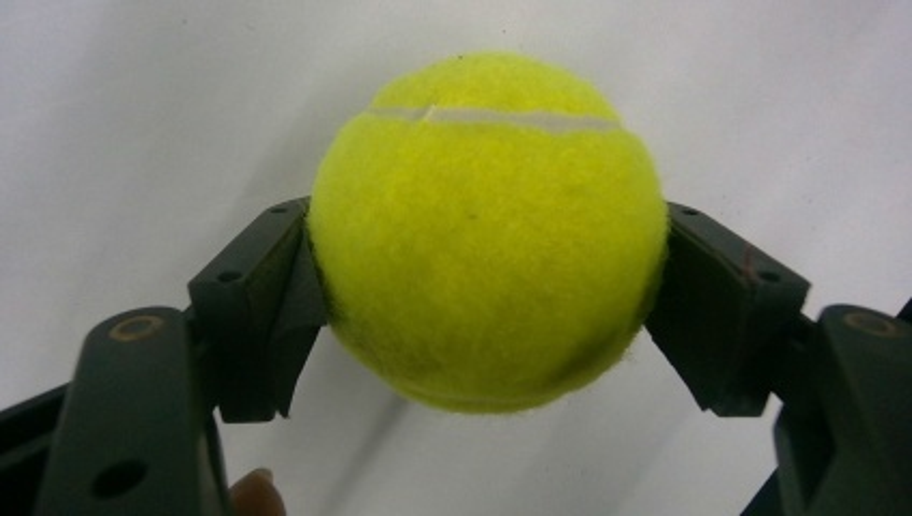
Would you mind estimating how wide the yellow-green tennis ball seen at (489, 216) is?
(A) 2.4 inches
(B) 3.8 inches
A
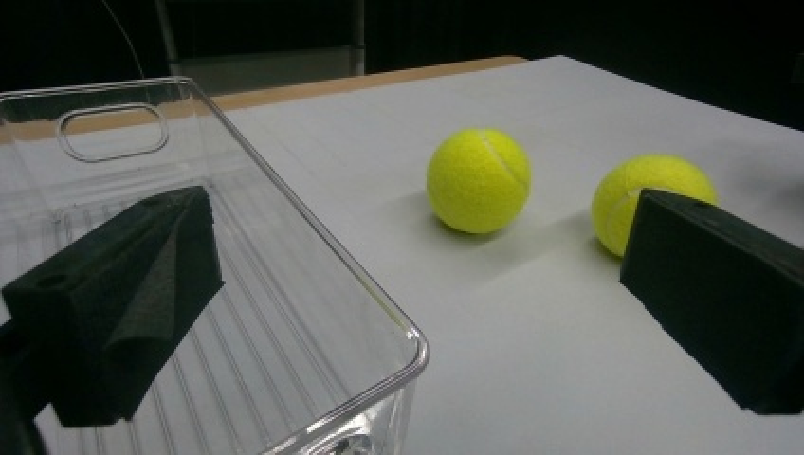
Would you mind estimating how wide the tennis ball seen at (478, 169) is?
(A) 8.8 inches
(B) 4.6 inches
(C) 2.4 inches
C
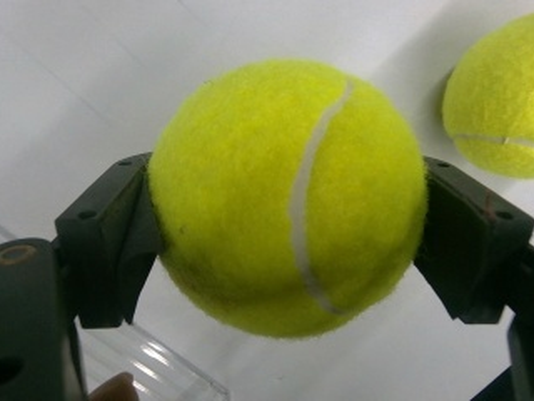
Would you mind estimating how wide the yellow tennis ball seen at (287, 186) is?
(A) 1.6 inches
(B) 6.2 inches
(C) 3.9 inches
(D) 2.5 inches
D
